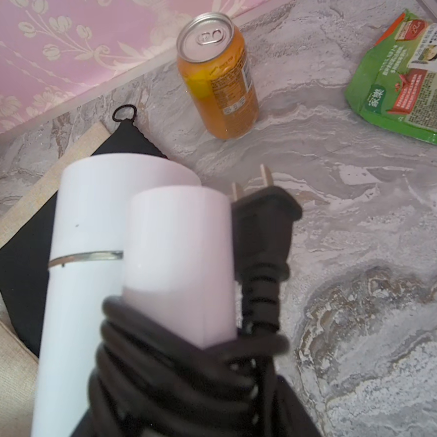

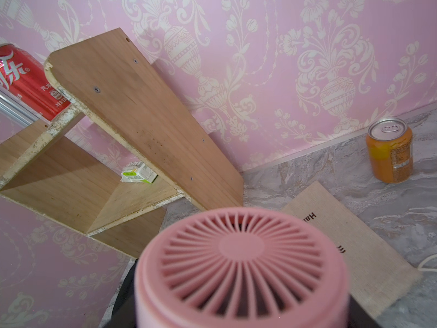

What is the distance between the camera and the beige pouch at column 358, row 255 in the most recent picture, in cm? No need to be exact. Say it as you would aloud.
Thirty-three centimetres
